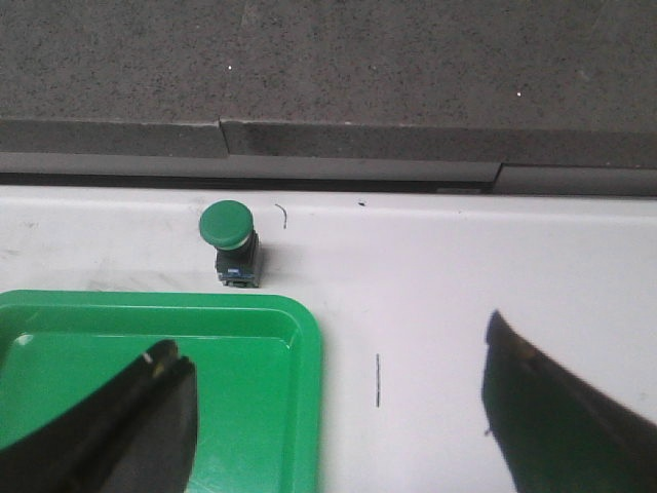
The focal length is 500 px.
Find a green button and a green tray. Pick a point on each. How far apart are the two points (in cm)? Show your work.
Green button: at (227, 221), depth ≈ 35.4 cm
Green tray: at (254, 344), depth ≈ 38.3 cm
Gap in the image plane ≈ 9.4 cm
Depth gap = 38.3 - 35.4 = 2.9 cm
Distance = √(gap in the image plane² + depth gap²) = √(9.4² + 2.9²) = 9.8 cm
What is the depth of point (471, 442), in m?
0.35
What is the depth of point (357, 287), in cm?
40.8
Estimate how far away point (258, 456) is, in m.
0.34
